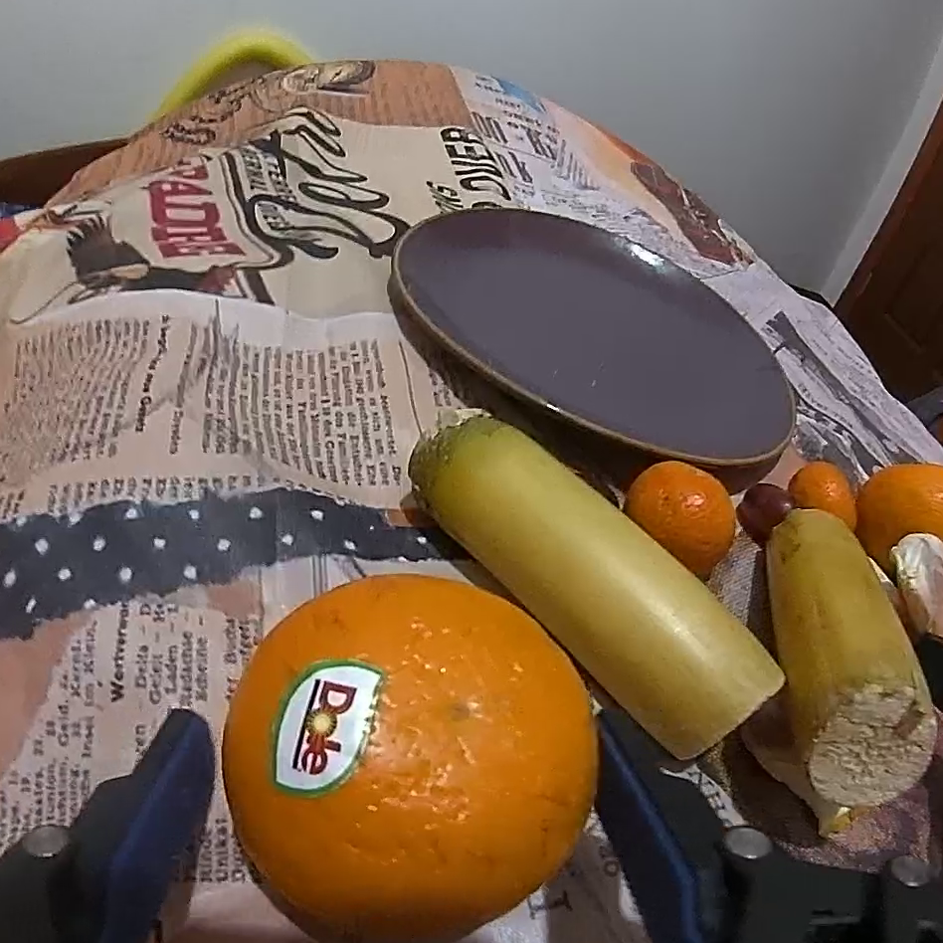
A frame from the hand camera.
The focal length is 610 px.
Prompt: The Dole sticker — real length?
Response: 2.0 centimetres.

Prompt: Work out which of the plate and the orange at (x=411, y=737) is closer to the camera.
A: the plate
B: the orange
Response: B

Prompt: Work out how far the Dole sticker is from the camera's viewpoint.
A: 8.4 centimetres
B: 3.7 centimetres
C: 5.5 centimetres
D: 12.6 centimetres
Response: A

